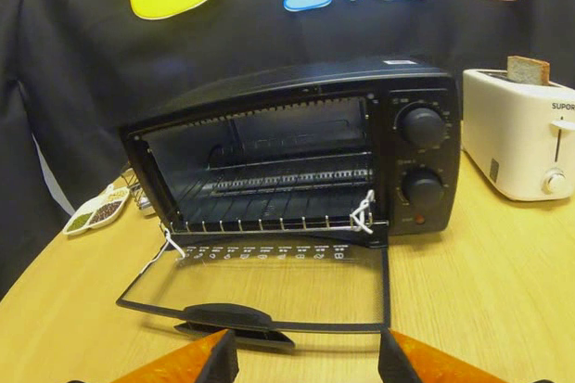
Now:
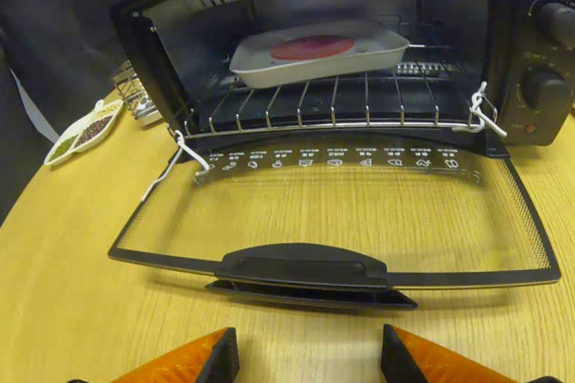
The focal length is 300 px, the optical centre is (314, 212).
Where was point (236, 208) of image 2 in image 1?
[205, 284]
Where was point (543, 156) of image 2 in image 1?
[442, 238]
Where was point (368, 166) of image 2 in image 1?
[294, 257]
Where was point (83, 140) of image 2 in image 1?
[97, 219]
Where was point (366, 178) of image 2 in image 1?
[293, 266]
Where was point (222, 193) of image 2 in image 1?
[196, 273]
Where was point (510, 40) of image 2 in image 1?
[391, 152]
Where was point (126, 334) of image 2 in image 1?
[121, 359]
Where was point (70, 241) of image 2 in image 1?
[85, 295]
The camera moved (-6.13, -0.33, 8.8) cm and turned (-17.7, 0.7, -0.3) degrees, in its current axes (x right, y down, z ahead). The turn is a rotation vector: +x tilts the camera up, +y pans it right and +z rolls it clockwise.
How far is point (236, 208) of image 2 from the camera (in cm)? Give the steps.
In image 1: (205, 284)
Lens distortion: too large to triangulate
Depth ≈ 20.2 cm
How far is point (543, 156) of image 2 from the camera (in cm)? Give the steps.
In image 1: (442, 238)
Lens distortion: too large to triangulate
Depth ≈ 19.2 cm
